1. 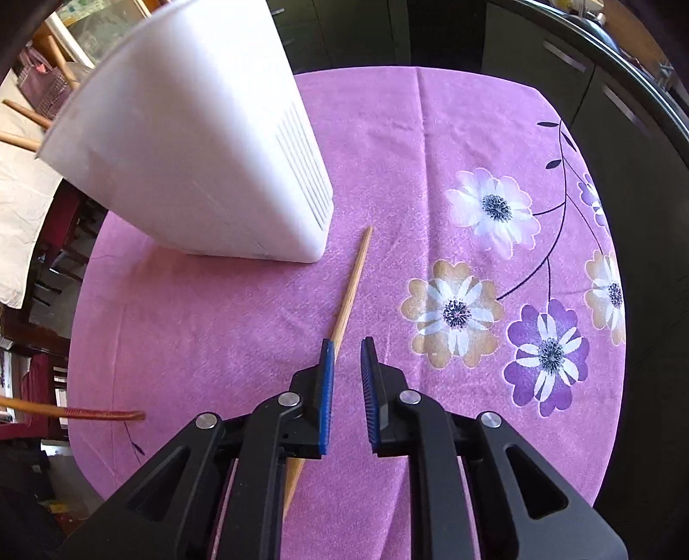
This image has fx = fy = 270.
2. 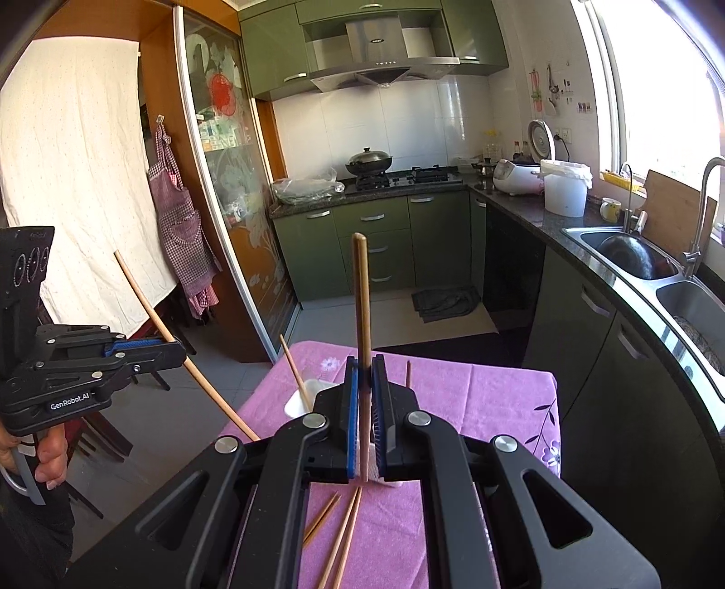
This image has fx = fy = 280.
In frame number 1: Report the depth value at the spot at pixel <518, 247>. 14.8 cm
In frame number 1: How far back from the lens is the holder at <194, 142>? 6.5 cm
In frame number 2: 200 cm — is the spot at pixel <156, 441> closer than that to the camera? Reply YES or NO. YES
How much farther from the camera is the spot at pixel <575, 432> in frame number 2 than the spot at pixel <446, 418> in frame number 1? 57.2 cm
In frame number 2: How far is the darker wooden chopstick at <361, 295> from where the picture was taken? 10.9 cm
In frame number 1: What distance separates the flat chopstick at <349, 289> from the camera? 16.0 cm
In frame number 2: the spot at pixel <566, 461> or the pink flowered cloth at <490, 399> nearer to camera the pink flowered cloth at <490, 399>
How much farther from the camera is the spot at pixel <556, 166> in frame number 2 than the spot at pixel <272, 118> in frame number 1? 74.4 cm
